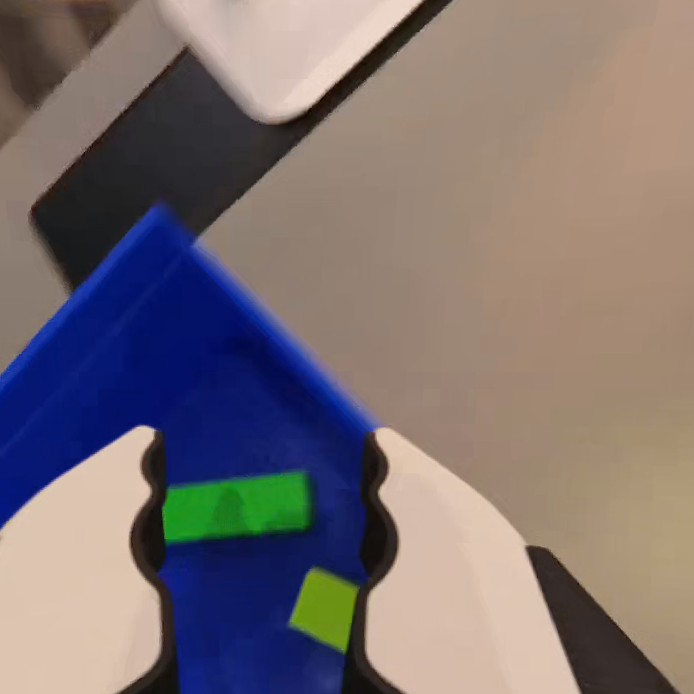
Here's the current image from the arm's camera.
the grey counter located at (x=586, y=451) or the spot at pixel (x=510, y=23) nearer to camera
grey counter located at (x=586, y=451)
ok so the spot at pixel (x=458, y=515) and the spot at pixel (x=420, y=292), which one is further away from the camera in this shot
spot at pixel (x=420, y=292)
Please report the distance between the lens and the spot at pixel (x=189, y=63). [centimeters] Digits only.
40.7
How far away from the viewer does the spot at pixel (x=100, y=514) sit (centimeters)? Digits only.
8.9
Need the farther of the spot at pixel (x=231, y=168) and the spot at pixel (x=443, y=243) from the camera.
spot at pixel (x=231, y=168)
